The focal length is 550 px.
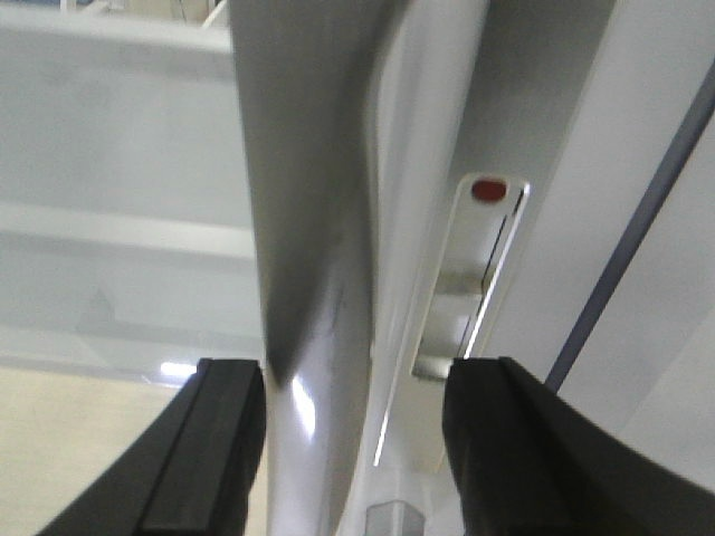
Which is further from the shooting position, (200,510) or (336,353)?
(336,353)

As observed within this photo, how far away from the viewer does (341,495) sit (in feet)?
0.409

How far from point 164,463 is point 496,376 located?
5.3cm

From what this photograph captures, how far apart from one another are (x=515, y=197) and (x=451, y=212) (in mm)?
17

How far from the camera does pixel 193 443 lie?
7.8 cm

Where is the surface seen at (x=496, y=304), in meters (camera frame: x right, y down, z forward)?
(0.042, 0.017, 0.167)

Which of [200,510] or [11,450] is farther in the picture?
[11,450]

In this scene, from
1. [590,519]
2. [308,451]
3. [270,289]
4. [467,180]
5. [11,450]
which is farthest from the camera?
[11,450]

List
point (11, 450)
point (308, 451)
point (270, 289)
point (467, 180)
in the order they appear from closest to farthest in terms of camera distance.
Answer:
1. point (270, 289)
2. point (308, 451)
3. point (467, 180)
4. point (11, 450)

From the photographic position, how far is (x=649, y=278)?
15.3cm

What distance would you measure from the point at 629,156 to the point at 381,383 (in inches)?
4.37

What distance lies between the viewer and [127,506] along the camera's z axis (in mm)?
67

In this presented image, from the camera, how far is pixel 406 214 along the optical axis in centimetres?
15.3

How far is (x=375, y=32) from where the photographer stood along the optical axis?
6.0 cm

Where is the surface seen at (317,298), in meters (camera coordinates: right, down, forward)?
(-0.006, 0.008, 0.085)

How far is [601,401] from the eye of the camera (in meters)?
0.188

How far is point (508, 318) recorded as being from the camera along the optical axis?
0.170 m

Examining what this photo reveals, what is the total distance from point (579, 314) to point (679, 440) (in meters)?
0.084

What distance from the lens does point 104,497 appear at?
68mm

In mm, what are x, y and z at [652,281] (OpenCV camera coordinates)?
(81, 9, 154)

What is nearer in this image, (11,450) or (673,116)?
(673,116)

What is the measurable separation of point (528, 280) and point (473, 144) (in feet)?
0.160

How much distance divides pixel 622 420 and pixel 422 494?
0.090m
